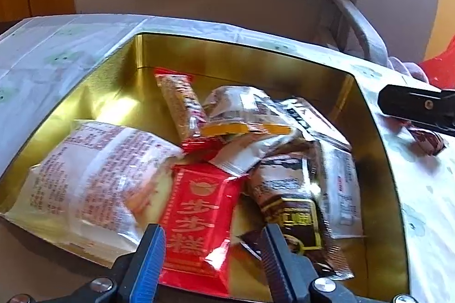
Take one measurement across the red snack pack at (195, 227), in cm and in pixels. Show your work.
Actual span ≈ 4.9 cm
Opposite edges: (159, 223), (230, 231)
Span in pixels = sqrt((230 - 159)^2 + (231 - 223)^2) = 71 px
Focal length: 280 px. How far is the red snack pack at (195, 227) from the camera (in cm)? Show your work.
Depth = focal length * actual span / span in pixels = 280 * 4.9 / 71 = 19.3 cm
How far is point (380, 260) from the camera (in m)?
0.172
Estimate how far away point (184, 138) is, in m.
0.237
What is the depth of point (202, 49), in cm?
32.9
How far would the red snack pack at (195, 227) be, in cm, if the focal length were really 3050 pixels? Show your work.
Depth = focal length * actual span / span in pixels = 3050 * 4.9 / 71 = 210.5 cm
